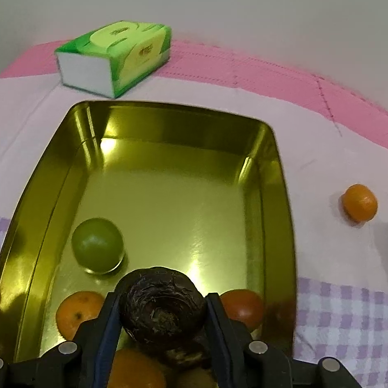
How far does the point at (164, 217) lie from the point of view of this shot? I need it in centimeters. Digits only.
19.8
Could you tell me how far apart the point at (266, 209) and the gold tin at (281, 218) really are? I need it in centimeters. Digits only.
3.5
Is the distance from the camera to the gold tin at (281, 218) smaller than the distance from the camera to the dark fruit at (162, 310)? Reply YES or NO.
NO
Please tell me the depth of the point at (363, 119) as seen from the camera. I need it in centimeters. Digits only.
36.3
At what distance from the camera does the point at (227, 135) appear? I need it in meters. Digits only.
0.228
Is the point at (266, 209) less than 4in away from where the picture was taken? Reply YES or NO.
NO
